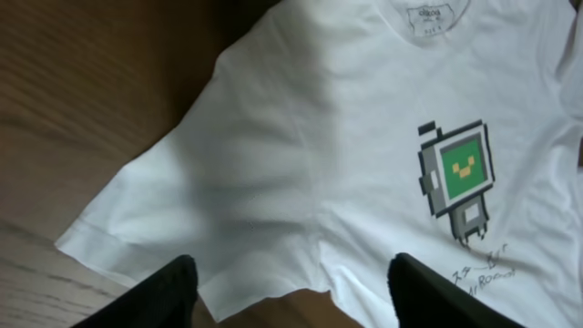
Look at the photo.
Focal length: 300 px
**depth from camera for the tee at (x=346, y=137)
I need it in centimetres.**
27.1

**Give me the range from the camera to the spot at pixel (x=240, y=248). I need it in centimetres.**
23.6

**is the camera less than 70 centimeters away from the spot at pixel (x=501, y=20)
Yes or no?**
yes

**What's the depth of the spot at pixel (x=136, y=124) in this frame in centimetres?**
20.6

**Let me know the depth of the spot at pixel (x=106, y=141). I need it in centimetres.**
19.9

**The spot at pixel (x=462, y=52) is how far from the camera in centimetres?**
32.4

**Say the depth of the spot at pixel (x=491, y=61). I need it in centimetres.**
34.2

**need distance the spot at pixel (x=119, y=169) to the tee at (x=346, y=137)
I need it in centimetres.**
18.4

